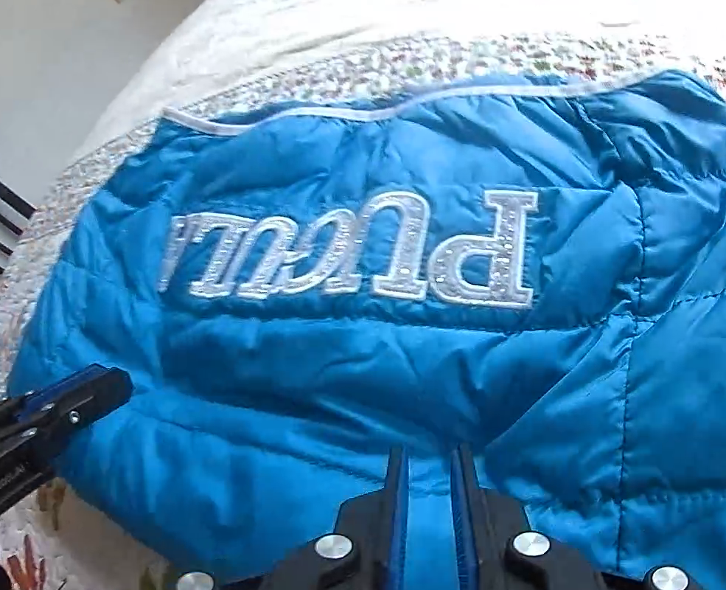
(1) In this picture, how far from the camera is point [531, 138]?
Solution: about 181 millimeters
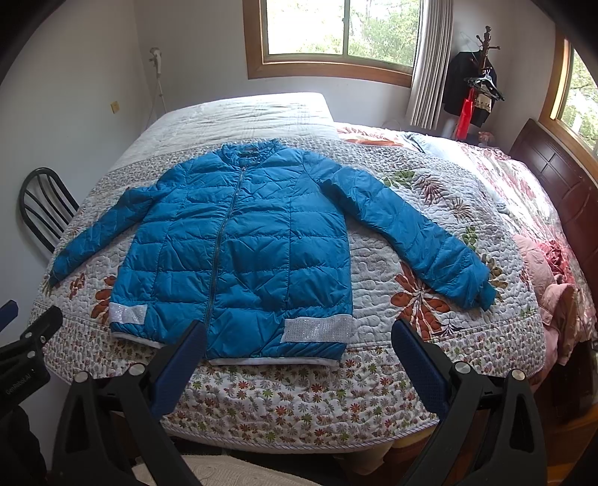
(2) In this picture, how far from the camera is point [167, 120]?
Solution: about 966 millimeters
